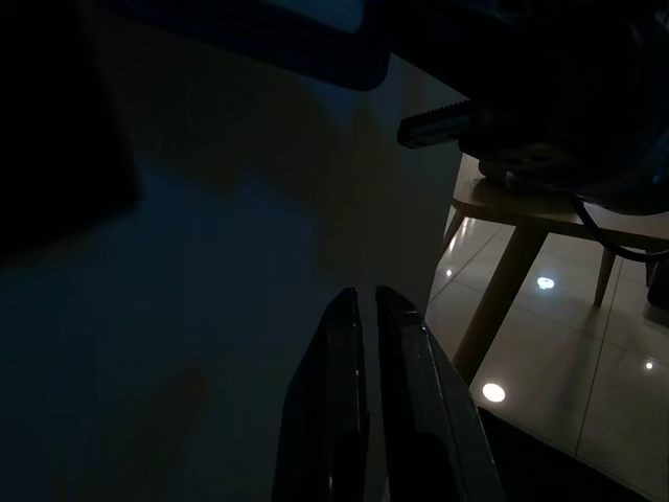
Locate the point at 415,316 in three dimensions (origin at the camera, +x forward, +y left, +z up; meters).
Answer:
(0.088, -0.016, -0.013)

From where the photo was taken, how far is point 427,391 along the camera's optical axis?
72 millimetres

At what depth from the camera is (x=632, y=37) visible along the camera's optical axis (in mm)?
123

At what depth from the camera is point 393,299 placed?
0.308 ft

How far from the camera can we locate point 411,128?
17.1 cm

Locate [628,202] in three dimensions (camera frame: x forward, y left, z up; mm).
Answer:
(179, -125, 22)

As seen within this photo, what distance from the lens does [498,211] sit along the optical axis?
0.637 meters

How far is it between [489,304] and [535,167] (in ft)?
2.042

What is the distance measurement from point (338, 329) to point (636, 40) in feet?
0.404

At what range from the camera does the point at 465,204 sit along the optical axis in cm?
64.8

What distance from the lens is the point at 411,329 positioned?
0.084 meters

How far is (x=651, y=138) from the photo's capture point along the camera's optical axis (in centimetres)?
14.1

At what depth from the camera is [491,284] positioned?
738mm

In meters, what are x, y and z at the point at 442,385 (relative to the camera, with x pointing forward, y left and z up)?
(0.074, -0.019, -0.023)
